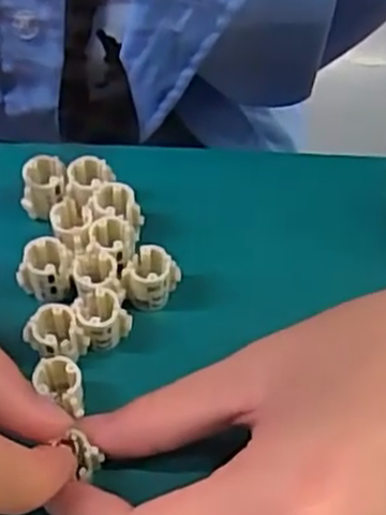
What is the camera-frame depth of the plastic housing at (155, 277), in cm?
26.0
